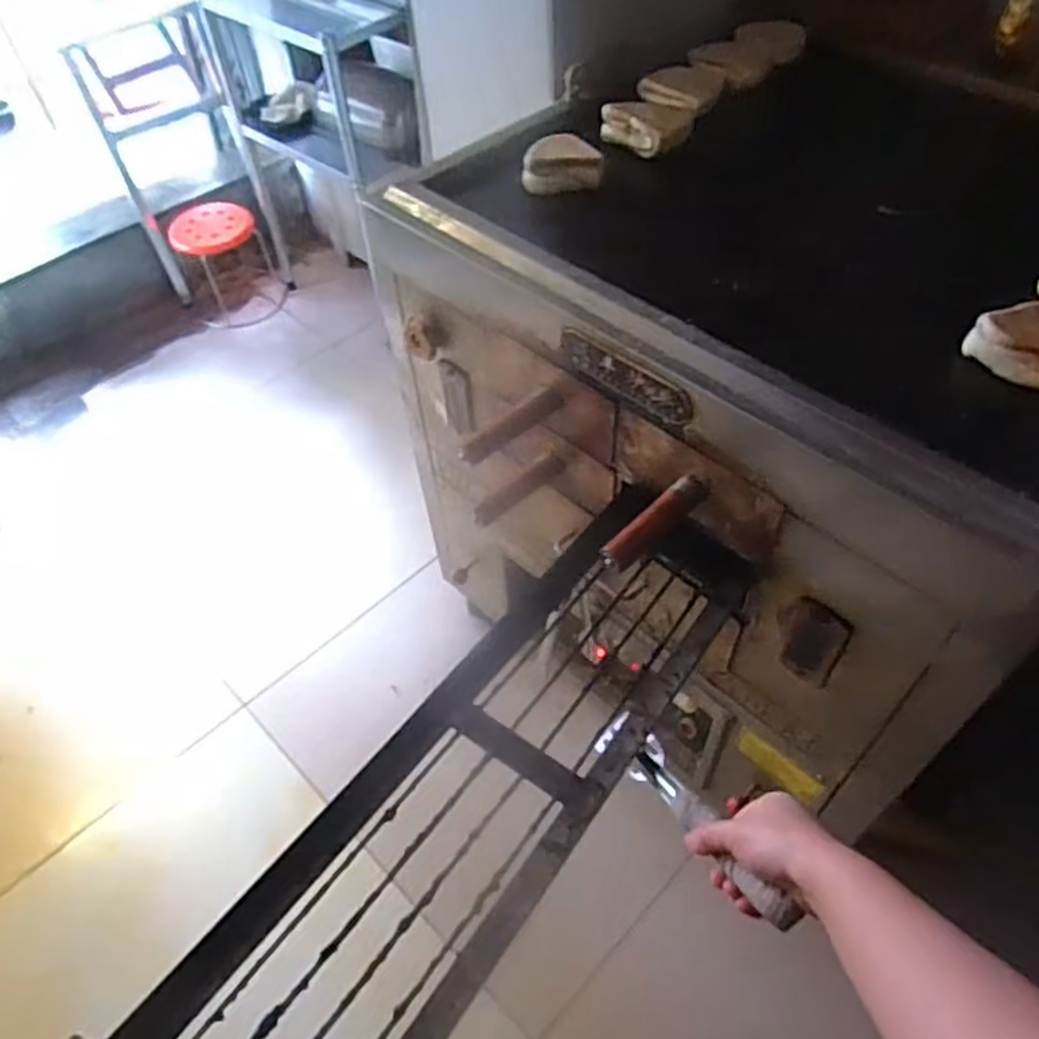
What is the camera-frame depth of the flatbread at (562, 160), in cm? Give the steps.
Edge pixels: (521, 166), (605, 166)
Real size across the line of sight ≈ 10.0 cm
Apparent size = 605 - 521 = 84 px
Focal length ≈ 790 px
Distance = focal length * real size / apparent size = 790 * 10.0 / 84 = 94.0 cm
